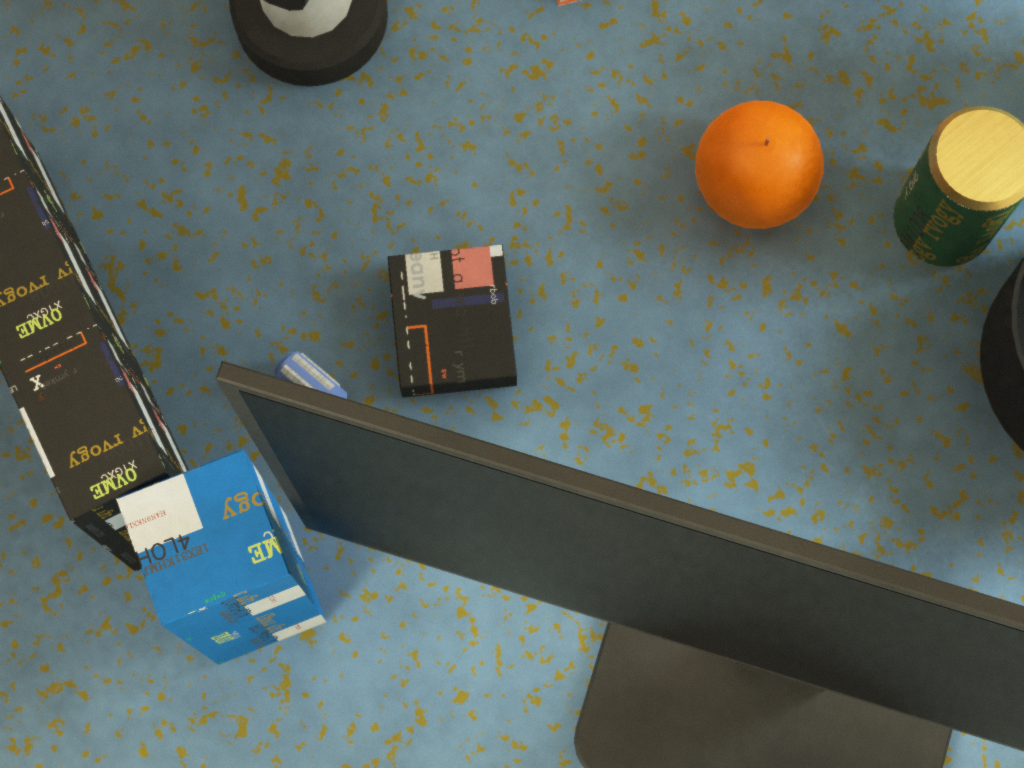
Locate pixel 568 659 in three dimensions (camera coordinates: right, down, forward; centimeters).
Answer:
(3.5, 17.1, 123.9)

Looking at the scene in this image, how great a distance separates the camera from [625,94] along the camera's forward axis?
1.33 metres

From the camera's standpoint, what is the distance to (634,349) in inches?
50.62

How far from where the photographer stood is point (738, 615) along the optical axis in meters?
0.97

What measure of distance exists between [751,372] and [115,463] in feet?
1.39

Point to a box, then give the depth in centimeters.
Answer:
(452, 321), 126.3 centimeters

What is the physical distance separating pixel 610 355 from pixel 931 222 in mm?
218

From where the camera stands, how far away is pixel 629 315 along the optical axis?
1291mm

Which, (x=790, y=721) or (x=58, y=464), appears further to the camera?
(x=790, y=721)

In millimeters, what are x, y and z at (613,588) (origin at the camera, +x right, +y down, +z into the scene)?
(51, 103, 1010)

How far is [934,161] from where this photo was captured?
1188 millimetres

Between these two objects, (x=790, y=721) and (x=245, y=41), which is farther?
(x=245, y=41)

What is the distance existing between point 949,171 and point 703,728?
0.37m

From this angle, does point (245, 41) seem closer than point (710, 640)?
No

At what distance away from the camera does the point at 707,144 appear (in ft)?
4.13

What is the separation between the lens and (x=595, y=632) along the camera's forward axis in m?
1.24

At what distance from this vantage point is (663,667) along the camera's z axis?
1.23 metres

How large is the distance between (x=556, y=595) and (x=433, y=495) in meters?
0.21
